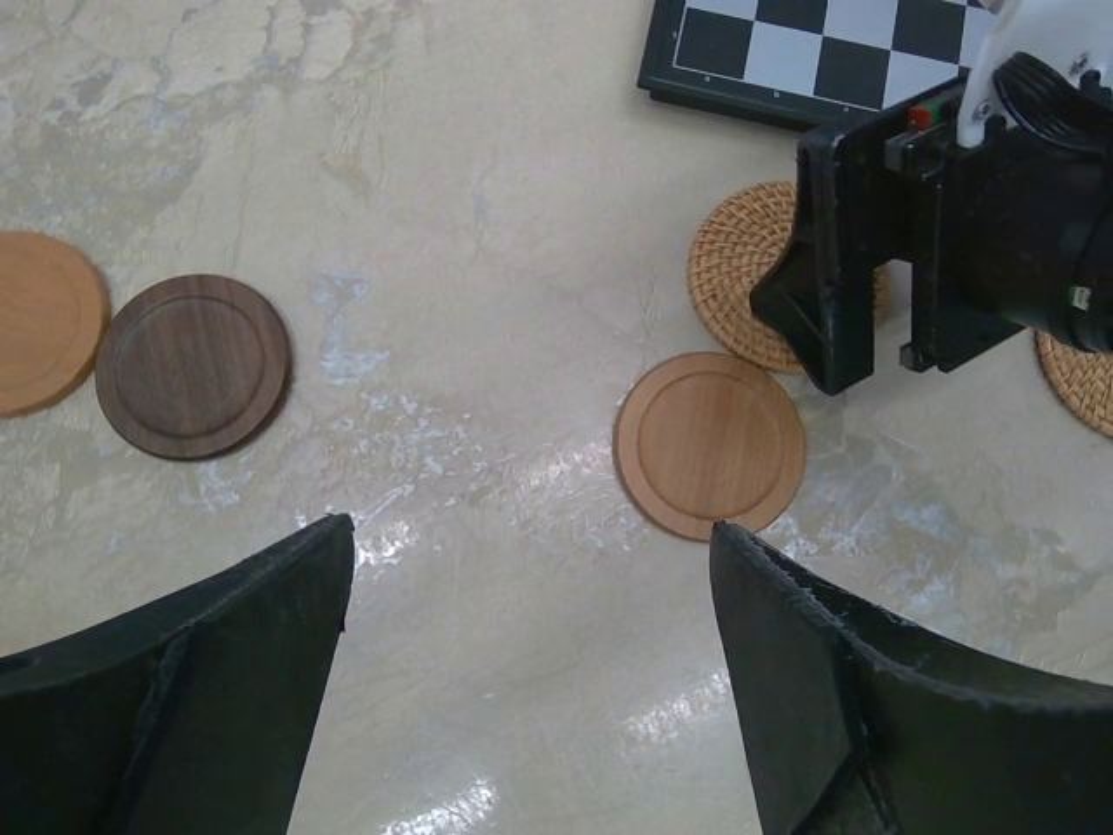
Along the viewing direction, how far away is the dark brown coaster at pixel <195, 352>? About 0.316 metres
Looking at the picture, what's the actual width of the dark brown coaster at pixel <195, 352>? About 0.089 metres
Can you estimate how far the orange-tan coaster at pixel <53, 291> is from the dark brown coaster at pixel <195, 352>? About 0.075 metres
